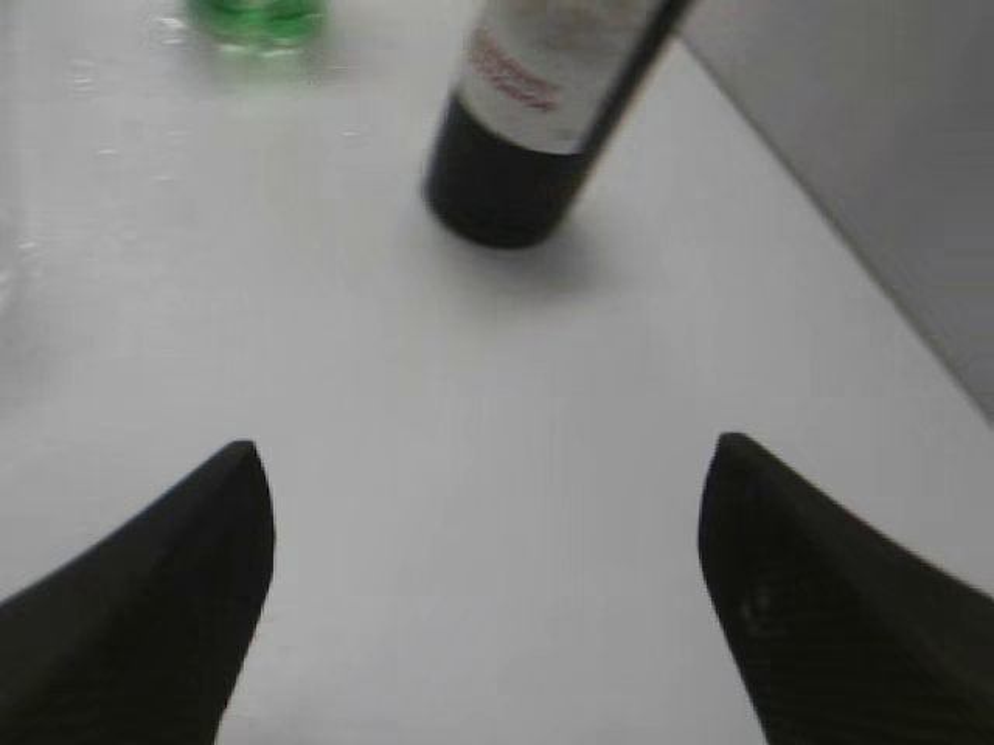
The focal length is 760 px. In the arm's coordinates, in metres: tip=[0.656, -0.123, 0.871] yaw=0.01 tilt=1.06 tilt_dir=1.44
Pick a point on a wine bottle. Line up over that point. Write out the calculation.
Wine bottle: at (536, 115)
Going straight down, the gripper lands at: (396, 655)
Gap right in the image ≈ 0.028 m
Gap up in the image ≈ 0.155 m
Image right, in the arm's axes = (cos(yaw), sin(yaw)) = (cos(0.01), sin(0.01)) = (1.000, 0.010)
Image up, in the arm's axes = (-sin(yaw), cos(yaw)) = (-0.010, 1.000)
Move = gap right * image right + gap up * image up = 0.028 * (1.000, 0.010) + 0.155 * (-0.010, 1.000) = (0.026, 0.155) m
Goal = tip + move = (0.656, -0.123) + (0.026, 0.155) = (0.682, 0.032) m
Length of the move = sqrt(0.026^2 + 0.155^2) = 0.157 m
Already lined up (within 0.02 m)? 0.157 >= 0.02, so no
